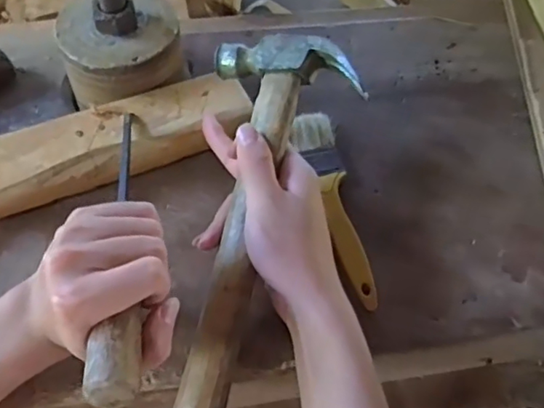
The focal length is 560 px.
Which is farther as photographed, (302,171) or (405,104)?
(405,104)

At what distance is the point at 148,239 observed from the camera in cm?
32.4

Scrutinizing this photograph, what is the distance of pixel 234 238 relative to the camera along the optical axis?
0.388 meters

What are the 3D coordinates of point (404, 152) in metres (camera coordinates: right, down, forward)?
(0.115, -0.045, 0.494)

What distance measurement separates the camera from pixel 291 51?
16.15 inches

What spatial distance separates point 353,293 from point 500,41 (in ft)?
1.082

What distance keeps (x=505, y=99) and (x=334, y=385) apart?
13.25 inches

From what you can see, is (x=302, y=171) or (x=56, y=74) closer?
(x=302, y=171)

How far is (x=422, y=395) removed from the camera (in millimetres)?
484

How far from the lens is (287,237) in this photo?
1.176 feet

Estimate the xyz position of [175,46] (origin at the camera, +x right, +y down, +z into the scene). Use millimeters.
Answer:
(-80, -131, 464)

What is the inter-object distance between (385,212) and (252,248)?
0.146m

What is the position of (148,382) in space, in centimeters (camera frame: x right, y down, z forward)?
(-8.5, 12.2, 38.3)

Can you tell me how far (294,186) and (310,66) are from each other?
97mm

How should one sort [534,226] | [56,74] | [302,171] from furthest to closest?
[56,74] → [534,226] → [302,171]

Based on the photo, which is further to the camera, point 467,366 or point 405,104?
point 405,104

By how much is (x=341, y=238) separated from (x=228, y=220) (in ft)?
0.309

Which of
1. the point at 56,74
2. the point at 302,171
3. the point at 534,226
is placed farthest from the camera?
the point at 56,74

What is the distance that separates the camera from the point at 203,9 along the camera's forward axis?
2.215ft

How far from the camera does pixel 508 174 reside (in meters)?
0.488

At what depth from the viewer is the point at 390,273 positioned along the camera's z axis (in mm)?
441

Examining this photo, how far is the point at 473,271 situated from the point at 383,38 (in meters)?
0.258

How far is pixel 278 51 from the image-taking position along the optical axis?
0.415 meters
